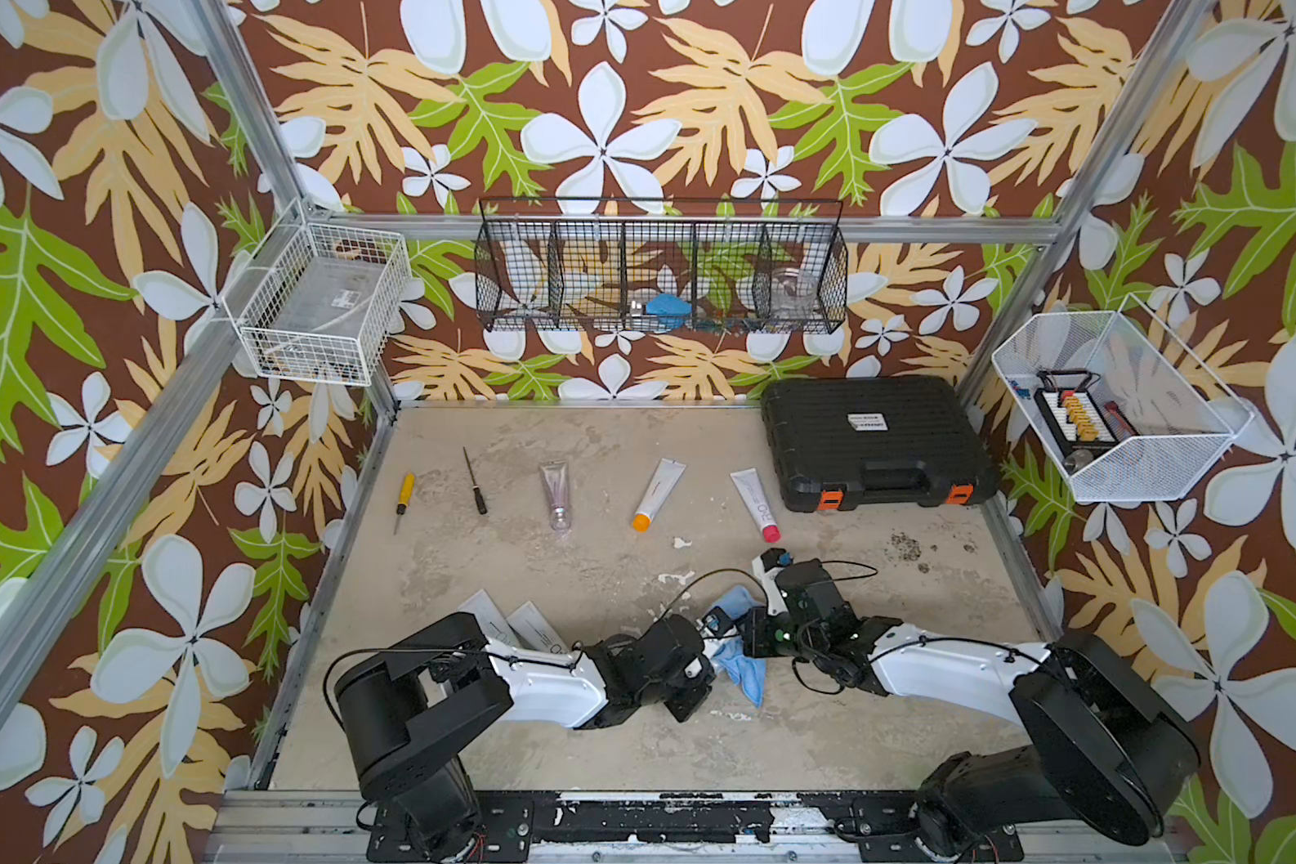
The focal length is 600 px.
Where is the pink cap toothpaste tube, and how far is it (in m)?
(747, 481), 1.101 m
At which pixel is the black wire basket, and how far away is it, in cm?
(573, 266), 100.0 cm
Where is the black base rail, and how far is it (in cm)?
(402, 828), 75.5 cm
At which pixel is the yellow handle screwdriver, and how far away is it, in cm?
(408, 483), 110.3 cm
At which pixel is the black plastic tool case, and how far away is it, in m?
(846, 441), 1.102 m
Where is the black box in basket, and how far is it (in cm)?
(1070, 413), 84.6 cm
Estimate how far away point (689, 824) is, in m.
0.77
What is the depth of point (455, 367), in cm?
119.7
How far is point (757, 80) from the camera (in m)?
0.80
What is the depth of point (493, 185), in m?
0.91
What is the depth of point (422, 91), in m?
0.81
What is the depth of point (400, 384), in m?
1.24
